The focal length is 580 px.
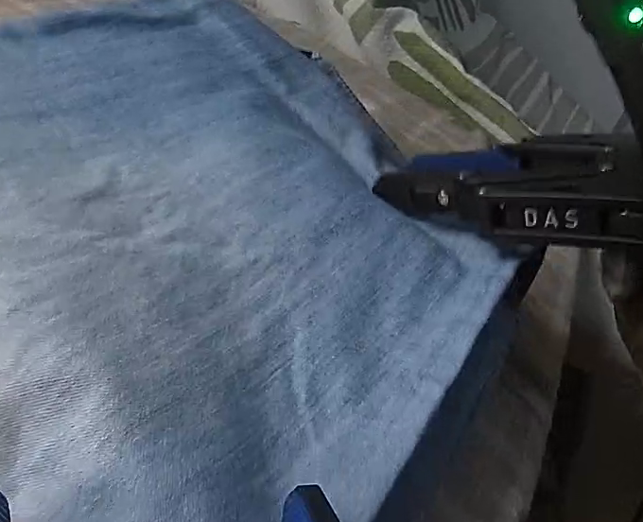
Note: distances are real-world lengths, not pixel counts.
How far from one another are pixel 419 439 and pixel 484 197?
3.98 inches

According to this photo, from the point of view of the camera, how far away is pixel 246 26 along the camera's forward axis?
27.7 centimetres

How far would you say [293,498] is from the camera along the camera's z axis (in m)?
0.107

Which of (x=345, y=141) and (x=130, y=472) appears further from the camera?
(x=345, y=141)

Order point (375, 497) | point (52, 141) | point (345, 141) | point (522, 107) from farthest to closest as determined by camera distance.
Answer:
point (522, 107) > point (345, 141) > point (52, 141) > point (375, 497)

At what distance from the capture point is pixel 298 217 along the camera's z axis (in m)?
0.194

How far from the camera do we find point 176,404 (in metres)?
0.125

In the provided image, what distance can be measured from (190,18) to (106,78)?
82 mm

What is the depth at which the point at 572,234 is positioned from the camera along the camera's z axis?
0.205m

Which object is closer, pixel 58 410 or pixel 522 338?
pixel 58 410

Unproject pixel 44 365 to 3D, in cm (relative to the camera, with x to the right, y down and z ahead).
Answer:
(-6.1, 2.3, 11.6)

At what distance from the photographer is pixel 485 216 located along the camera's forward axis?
213mm

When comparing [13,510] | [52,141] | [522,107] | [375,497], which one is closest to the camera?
[13,510]

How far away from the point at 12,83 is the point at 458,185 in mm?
167

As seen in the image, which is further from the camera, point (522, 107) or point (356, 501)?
point (522, 107)

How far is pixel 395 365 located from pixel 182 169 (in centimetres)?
9.3

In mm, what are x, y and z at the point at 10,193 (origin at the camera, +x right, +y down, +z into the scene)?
(-85, -21, 145)

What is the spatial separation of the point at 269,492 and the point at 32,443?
5.4cm

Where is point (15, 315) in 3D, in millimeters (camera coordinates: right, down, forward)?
(-69, 11, 119)

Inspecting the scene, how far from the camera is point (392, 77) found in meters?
0.580

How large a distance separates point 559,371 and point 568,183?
0.409ft

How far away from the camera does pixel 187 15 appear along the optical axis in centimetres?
26.9

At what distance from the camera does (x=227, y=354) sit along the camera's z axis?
0.143 m
